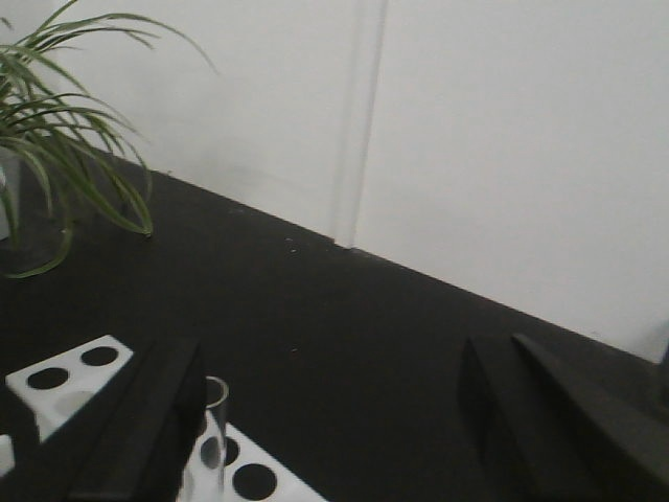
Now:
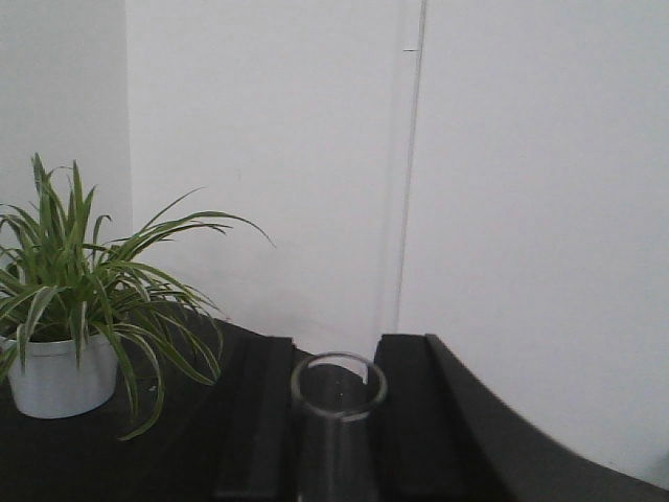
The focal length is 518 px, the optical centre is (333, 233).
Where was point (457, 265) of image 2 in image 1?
[439, 97]
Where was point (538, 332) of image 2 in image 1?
[529, 179]
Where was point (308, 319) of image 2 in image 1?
[262, 171]
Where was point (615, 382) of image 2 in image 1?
[614, 239]
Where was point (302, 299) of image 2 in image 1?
[255, 147]
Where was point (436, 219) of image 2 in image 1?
[419, 36]
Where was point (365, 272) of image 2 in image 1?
[328, 111]
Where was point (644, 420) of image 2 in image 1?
[642, 284]
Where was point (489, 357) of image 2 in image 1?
[467, 211]
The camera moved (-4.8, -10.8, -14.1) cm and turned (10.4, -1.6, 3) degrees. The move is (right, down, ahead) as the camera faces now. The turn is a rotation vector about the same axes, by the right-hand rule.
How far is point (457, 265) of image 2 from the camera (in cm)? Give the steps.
In image 1: (439, 97)
Lens distortion: small
Without the rotation = (439, 97) rotated by (-10.4, 1.6, -3) degrees = (446, 188)
Disparity in y = 188 − 265 = -77 px
Pixels from centre = 188 − 233 = -45 px
Depth = (focal length × move down − pixels from centre × move ahead) / disparity = (518 × (-10.8) − (-45) × (-14.1)) / (-77) = (-5594.4 − 634.5) / (-77) = -6228.9 / (-77) = 80.9 cm
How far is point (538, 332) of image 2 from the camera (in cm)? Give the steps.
In image 1: (529, 179)
Lens distortion: small
Without the rotation = (529, 179) rotated by (-10.4, 1.6, -3) degrees = (544, 263)
Disparity in y = 263 − 332 = -69 px
Pixels from centre = 263 − 233 = 30 px
Depth = (focal length × move down − pixels from centre × move ahead) / disparity = (518 × (-10.8) − 30 × (-14.1)) / (-69) = (-5594.4 − (-423)) / (-69) = -5171.4 / (-69) = 74.9 cm
